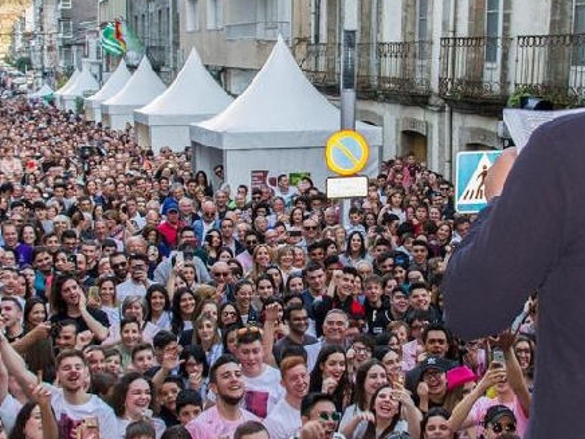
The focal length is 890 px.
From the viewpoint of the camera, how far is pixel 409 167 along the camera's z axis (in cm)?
1661

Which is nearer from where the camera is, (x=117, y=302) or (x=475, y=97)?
(x=117, y=302)

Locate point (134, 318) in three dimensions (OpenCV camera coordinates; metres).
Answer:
(-1.24, 0.78, 7.00)

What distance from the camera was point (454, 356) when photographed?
6.97 meters

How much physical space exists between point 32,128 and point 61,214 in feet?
62.0

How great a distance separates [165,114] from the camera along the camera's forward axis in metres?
22.0

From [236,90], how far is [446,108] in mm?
13380

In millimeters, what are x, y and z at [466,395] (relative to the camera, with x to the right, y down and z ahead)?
(1092, 1105, 5658)

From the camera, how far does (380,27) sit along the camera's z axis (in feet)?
63.7

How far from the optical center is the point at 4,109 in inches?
1714

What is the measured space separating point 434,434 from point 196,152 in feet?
45.0

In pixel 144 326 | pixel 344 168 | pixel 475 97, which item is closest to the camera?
pixel 144 326

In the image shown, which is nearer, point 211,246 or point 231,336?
point 231,336

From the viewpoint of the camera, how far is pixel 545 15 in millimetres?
13936

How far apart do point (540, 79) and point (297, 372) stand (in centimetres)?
973

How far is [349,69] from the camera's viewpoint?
9.63m

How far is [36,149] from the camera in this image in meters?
22.2

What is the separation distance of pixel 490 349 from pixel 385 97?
13.3 meters

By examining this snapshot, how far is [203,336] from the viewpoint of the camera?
6868 mm

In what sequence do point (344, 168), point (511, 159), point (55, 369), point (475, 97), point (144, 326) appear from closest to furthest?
1. point (511, 159)
2. point (55, 369)
3. point (144, 326)
4. point (344, 168)
5. point (475, 97)

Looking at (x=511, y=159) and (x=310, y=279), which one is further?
(x=310, y=279)

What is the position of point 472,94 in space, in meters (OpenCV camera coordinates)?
(3.06, -2.12, 15.19)

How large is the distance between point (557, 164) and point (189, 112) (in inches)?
837
